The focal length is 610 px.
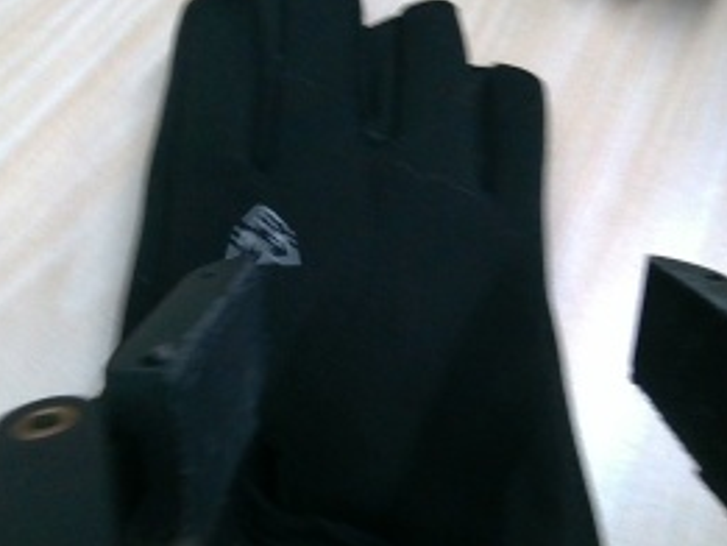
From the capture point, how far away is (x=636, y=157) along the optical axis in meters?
0.186

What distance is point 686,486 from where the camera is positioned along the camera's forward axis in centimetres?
15.2

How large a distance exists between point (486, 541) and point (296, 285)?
0.241ft

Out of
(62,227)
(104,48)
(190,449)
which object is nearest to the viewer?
(190,449)

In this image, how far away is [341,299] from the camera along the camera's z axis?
0.506 ft

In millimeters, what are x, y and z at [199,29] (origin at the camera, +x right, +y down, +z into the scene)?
(-49, -73, 182)

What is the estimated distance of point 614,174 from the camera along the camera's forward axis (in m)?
0.183

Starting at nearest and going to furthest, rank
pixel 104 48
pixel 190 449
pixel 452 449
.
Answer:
pixel 190 449
pixel 452 449
pixel 104 48

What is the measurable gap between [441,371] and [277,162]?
7.2 cm

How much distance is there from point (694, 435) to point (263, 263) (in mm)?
105

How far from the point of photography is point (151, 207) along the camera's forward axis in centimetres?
16.4

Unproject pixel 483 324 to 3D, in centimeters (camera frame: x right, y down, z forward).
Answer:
(3.1, 1.3, 15.7)

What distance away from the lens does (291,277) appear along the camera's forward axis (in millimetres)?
155

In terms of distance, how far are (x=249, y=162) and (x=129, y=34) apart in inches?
2.48

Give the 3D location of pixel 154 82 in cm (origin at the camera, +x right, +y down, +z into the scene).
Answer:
(-6.2, -5.7, 18.2)

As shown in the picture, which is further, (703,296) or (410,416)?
(410,416)

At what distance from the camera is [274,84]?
0.576 ft

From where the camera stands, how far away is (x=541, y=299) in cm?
16.3

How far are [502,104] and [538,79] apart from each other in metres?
0.019

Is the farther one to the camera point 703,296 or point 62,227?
point 62,227

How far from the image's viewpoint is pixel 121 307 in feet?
0.513

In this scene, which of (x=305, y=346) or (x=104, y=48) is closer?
(x=305, y=346)

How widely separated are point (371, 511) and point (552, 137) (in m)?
0.123
